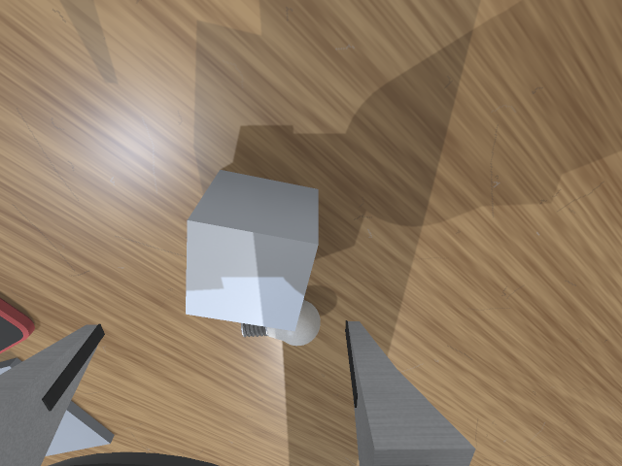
Input: What is the distance between the camera and the block at (251, 250)? Use a full sentence.
Output: The scene depth at the block at (251, 250) is 11.9 centimeters.
Input: Please identify which of the bulb at (293, 338) and the spot at pixel (248, 168) is nearest the camera. Use a full sentence.
Output: Checking the bulb at (293, 338) against the spot at pixel (248, 168), the one with less depth is the spot at pixel (248, 168).
Input: Work out how far the bulb at (293, 338) is from the block at (251, 250). Use a full sentence.
Output: The estimated distance from the block at (251, 250) to the bulb at (293, 338) is 7.3 centimeters.
Input: Please report the distance between the lens and the spot at pixel (612, 280). Use a full sentence.
Output: The distance between the lens and the spot at pixel (612, 280) is 18.0 centimeters.
